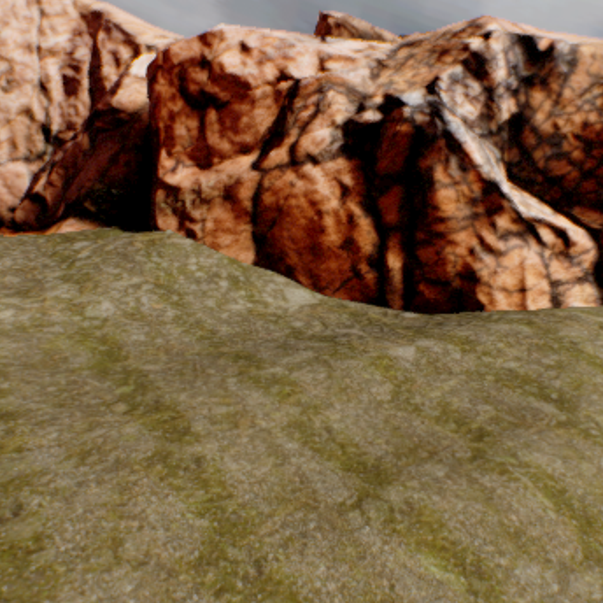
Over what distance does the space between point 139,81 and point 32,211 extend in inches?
432

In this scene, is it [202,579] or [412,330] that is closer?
[202,579]

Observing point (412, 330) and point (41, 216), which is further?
point (41, 216)

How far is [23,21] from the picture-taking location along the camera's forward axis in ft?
187

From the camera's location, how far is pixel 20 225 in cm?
3861

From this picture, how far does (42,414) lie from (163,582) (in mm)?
6475

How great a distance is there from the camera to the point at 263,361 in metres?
16.7

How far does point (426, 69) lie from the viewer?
2533cm

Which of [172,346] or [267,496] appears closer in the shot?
[267,496]

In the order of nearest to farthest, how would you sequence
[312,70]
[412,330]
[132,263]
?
[412,330]
[132,263]
[312,70]

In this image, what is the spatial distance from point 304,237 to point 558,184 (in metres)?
11.3

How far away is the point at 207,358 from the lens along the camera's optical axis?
17045mm

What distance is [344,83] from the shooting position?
26124 mm

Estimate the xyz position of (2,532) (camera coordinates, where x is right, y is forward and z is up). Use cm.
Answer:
(-474, 946, -370)

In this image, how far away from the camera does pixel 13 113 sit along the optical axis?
54693 millimetres

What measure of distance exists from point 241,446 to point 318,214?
571 inches

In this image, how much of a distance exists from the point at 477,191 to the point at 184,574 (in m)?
18.3

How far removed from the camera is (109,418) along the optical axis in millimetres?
13265

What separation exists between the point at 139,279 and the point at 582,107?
20116 mm

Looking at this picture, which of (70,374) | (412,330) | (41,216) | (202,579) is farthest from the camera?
(41,216)

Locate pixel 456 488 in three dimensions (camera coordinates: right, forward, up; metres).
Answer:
(3.18, 11.09, -3.79)

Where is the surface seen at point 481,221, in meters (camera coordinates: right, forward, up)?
(7.37, 22.24, 3.25)

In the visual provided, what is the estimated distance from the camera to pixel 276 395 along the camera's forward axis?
14465mm
